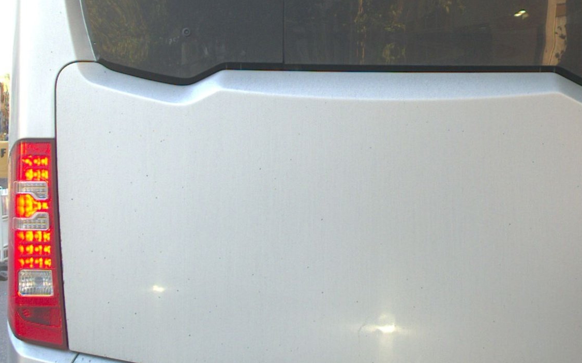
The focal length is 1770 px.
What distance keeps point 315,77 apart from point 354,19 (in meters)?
0.23

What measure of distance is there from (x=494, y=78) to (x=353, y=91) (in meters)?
0.45

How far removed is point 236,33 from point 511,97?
907 millimetres

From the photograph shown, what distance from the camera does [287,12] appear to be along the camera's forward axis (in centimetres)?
571

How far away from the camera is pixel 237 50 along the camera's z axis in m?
5.70

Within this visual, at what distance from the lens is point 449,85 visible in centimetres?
580

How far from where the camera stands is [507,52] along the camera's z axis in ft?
18.7

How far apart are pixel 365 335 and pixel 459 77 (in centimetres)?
88

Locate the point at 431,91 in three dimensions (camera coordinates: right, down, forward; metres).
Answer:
(0.45, -0.29, 5.70)

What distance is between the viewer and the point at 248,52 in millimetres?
5696

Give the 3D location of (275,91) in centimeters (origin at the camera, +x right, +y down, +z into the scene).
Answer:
(-5, -29, 570)

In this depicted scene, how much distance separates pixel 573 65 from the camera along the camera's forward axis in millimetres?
5710

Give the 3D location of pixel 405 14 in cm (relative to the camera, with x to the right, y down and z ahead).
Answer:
(37, -53, 567)

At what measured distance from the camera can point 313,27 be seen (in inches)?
224

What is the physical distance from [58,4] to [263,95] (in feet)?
2.37

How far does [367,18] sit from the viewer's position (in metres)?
5.69

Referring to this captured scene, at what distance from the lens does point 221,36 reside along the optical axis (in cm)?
565

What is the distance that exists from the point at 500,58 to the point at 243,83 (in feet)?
3.16
